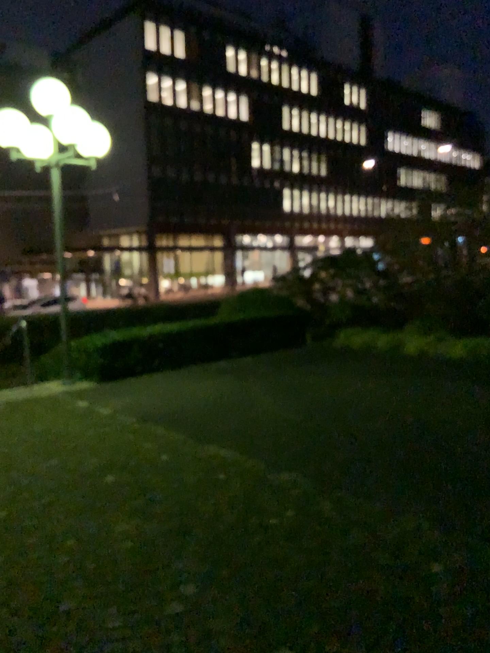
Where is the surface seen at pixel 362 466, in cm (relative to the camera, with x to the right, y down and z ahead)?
(92, 114, 428)

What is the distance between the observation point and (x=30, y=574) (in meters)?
2.89

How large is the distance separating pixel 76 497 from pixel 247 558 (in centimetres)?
147

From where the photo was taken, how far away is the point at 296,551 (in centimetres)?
305

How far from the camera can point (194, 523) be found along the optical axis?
11.2 ft

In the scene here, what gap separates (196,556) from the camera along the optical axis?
3.02 meters

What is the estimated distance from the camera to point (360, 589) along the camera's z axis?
2.66 meters

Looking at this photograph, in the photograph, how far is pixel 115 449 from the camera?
489 cm

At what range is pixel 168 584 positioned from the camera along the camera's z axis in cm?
275

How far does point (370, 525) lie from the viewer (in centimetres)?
331

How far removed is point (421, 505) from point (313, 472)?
877 millimetres

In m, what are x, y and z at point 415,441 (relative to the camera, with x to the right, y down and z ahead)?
(1.50, 1.06, 4.82)

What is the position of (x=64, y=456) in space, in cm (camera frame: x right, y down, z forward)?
(-154, 117, 473)

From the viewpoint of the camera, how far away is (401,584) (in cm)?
269
